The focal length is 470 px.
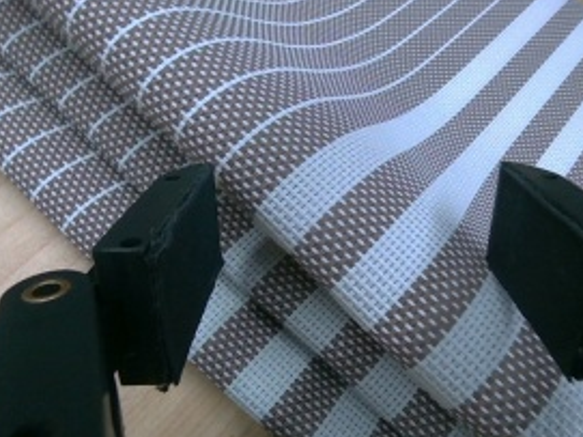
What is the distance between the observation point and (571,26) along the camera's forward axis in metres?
0.215

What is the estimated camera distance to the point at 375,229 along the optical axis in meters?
0.110

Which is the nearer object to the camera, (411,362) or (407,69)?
(411,362)

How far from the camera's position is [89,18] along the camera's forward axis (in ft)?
0.430

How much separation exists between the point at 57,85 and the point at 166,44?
0.042 meters

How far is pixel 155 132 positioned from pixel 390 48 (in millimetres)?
107

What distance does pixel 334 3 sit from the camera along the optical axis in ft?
0.637

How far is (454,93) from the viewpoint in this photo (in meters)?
0.185

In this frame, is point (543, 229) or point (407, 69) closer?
point (543, 229)

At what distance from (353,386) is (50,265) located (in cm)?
9.0

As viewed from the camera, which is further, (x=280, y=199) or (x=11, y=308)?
(x=280, y=199)

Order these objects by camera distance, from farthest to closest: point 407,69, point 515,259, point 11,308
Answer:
point 407,69
point 515,259
point 11,308

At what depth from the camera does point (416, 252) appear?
0.110 metres

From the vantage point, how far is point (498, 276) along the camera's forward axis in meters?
0.099

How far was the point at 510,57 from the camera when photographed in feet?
0.655

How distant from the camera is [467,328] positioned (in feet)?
0.338

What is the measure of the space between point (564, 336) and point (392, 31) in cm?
15.4

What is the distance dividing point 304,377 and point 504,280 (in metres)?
0.057

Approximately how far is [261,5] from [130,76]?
7.1 cm

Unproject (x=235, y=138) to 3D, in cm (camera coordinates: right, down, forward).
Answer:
(-1.3, -1.9, 11.5)

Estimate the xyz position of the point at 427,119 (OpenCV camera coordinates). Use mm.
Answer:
(52, -38, 176)

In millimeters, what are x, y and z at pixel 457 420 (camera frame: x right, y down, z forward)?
(39, 47, 107)

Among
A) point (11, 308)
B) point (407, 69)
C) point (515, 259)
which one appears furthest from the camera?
point (407, 69)
